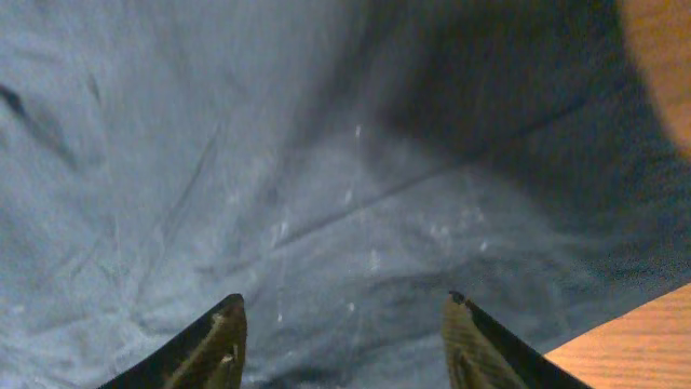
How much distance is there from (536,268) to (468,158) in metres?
0.06

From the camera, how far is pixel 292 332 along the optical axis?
0.19 meters

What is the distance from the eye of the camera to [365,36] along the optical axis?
0.17 m

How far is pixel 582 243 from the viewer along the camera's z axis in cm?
15.0

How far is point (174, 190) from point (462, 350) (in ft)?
0.58

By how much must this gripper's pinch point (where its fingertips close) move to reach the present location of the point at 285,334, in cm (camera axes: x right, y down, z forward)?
(-3.1, 4.2, 9.6)

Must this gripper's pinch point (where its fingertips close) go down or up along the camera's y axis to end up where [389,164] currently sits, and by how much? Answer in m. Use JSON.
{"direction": "up", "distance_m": 0.048}

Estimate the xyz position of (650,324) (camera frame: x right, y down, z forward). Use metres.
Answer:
(0.130, 0.055, 0.146)

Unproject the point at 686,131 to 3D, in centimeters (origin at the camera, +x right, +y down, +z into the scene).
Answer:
(13.6, -2.4, 13.7)

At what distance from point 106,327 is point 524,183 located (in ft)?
0.85

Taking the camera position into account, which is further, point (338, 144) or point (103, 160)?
point (103, 160)

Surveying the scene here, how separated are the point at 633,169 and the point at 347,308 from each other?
0.14m

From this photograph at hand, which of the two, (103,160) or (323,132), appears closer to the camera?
(323,132)

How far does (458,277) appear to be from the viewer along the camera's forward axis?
16.5 centimetres

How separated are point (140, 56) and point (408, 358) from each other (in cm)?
22.0

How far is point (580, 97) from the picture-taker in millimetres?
146

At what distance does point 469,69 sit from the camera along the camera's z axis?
0.16 m

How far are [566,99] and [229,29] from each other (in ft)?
0.54

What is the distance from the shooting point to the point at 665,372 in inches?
5.77

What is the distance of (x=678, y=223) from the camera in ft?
0.46

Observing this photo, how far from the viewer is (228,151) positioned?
190mm

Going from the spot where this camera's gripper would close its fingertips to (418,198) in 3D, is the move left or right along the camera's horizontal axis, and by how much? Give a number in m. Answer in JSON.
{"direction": "right", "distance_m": 0.036}

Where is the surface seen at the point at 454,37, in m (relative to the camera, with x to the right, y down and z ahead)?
(0.050, -0.070, 0.156)

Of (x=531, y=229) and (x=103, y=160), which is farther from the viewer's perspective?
(x=103, y=160)

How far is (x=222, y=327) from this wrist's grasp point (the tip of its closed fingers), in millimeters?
32
